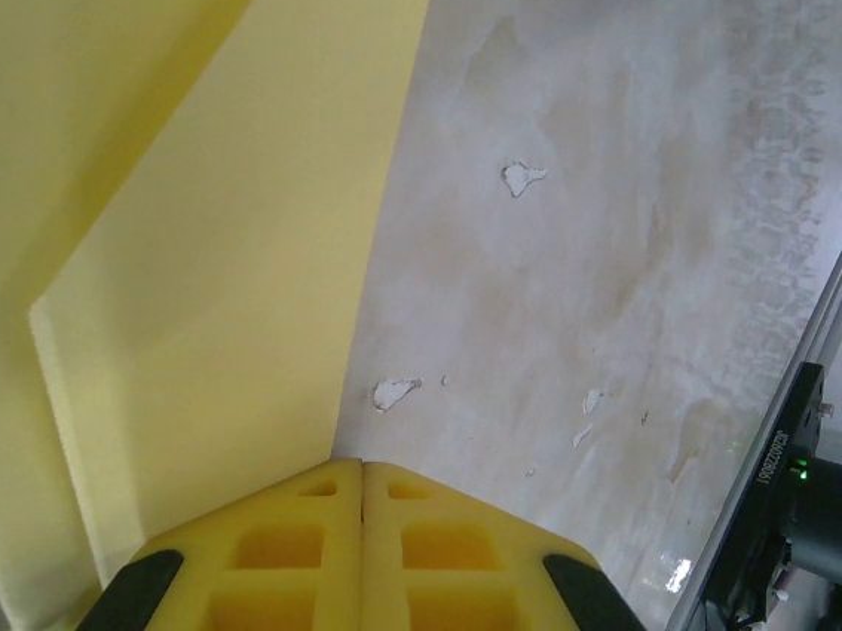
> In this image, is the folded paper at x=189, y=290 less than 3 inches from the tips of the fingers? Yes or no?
Yes.
